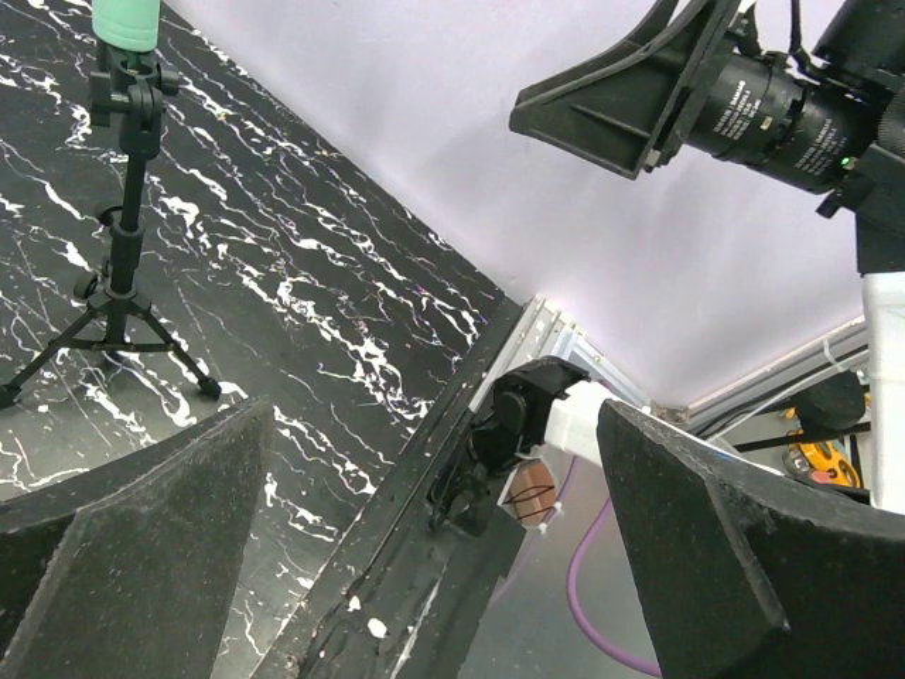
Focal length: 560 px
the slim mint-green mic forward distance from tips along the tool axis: 24.1 cm
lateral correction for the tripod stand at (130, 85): Left
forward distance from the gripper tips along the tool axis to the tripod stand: 21.4 cm
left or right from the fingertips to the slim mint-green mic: Left
